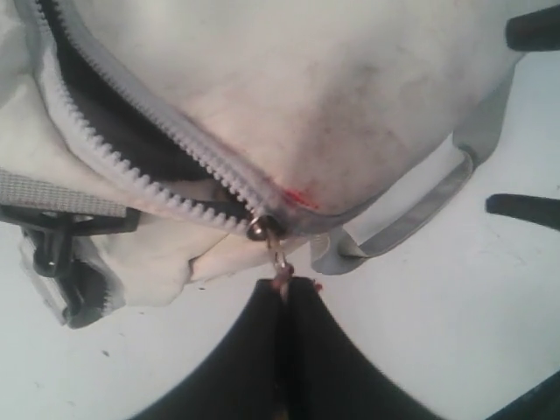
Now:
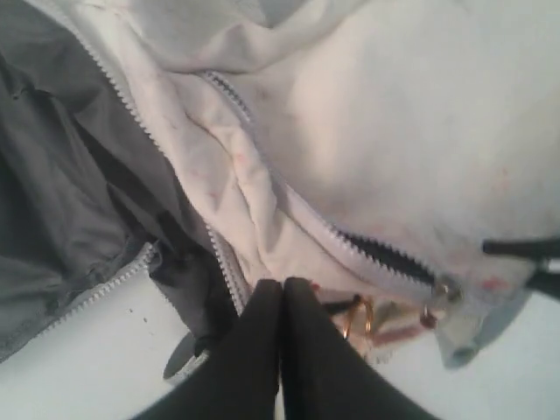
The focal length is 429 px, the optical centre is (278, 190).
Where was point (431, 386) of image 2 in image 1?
[381, 292]
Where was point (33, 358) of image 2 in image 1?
out of view
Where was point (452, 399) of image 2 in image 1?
[405, 303]
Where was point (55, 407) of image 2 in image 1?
out of view
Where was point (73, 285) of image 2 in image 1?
out of view
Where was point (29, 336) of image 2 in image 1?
out of view
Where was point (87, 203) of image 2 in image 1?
out of view
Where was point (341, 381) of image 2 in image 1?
on the gripper
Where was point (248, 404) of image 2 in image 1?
on the gripper
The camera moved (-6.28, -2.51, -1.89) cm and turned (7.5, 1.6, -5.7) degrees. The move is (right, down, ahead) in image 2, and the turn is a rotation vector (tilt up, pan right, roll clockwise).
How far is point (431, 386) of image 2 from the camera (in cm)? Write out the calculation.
In image 1: (381, 292)
Lens distortion: small
Corrected for the turn = (381, 292) rotated by (-7.5, -1.6, 5.7) degrees = (359, 362)
Shift in x = 359 - 431 = -72 px
Pixels from centre = 359 - 278 = 81 px
Depth = (focal length · move right - pixels from centre · move ahead) / shift = (429 · (-6.28) - 81 · (-1.89)) / (-72) = (-2694.12 - (-153.09)) / (-72) = -2541.03 / (-72) = 35.3 cm
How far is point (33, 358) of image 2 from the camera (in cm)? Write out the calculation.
In image 1: out of view, so can't triangulate
Depth by eye ≈ 25.7 cm
